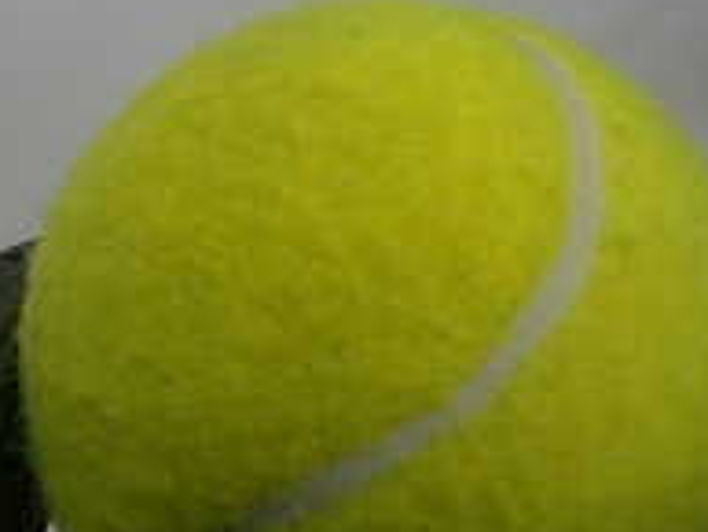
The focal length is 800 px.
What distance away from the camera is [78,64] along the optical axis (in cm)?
23.6

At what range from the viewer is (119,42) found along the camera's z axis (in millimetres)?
244

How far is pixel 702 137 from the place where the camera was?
1.067 ft

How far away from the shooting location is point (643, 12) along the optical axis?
34.3 cm
